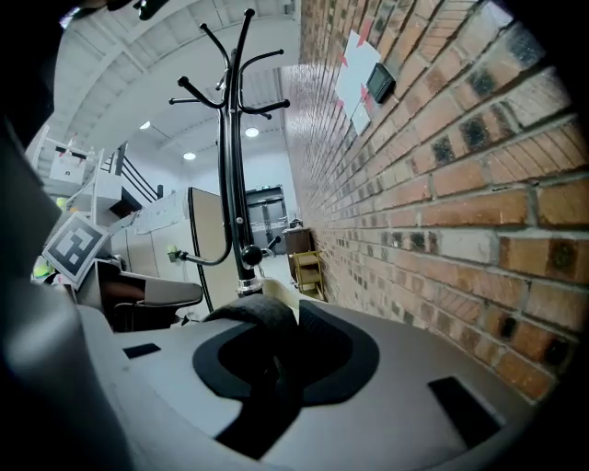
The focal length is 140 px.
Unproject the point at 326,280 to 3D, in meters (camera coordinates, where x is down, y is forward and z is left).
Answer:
(0.522, 1.551, -0.382)

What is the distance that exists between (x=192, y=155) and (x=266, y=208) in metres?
3.657

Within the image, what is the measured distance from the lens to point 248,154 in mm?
4649

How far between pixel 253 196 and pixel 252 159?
139.7 cm

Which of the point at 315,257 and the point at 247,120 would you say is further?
the point at 247,120

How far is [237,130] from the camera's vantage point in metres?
0.233

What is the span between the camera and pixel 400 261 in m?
0.338

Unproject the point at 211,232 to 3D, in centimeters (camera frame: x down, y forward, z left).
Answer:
(-3.9, 168.5, 108.3)

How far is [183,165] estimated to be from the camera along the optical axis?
14.172 feet

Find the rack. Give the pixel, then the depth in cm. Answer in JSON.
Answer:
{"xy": [232, 175], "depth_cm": 22.5}

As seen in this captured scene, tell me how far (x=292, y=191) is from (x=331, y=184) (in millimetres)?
4034

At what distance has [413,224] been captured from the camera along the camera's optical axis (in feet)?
0.902

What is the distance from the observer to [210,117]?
3.106m

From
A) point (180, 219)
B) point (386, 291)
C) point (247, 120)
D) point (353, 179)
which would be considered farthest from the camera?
point (247, 120)

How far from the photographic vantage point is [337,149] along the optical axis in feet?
2.073

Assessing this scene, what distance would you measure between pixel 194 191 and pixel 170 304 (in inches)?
70.61

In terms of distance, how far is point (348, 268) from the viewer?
31.46 inches

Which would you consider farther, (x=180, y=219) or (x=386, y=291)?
(x=180, y=219)
